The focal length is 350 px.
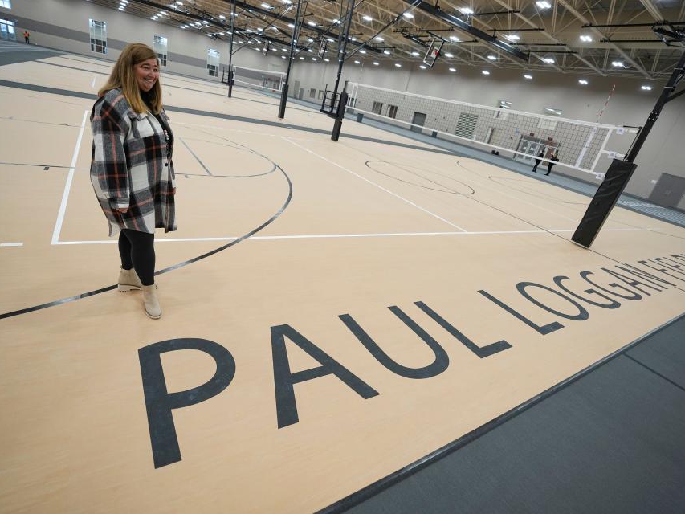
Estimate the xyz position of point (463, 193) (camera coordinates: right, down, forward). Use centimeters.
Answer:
(319, -166, 917)

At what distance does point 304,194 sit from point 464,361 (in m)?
4.15

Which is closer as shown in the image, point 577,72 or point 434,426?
point 434,426

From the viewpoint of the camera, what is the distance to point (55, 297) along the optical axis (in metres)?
2.44

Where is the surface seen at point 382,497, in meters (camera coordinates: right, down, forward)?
(0.19, 1.13, 1.63)

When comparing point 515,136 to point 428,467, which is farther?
point 515,136

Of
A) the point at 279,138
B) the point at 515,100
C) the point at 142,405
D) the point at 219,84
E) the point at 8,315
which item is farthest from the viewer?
the point at 219,84

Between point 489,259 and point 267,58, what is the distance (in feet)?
194

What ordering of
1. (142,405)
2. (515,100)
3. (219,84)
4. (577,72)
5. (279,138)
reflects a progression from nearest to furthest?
(142,405) < (279,138) < (577,72) < (515,100) < (219,84)

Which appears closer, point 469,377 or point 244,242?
point 469,377

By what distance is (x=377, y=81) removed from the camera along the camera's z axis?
37888 mm

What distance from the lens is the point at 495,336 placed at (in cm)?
310

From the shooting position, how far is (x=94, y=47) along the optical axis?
42.2 meters

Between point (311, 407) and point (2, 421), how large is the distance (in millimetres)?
1463

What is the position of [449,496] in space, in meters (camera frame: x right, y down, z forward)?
(0.52, 1.17, 1.70)

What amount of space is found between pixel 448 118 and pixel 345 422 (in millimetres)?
32539

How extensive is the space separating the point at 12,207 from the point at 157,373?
3036 millimetres

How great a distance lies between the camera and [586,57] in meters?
21.0

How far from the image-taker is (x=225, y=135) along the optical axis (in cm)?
980

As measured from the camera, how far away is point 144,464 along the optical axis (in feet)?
5.03

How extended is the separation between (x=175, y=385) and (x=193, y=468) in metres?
0.51

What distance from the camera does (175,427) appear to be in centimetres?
171

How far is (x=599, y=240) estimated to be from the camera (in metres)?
7.39
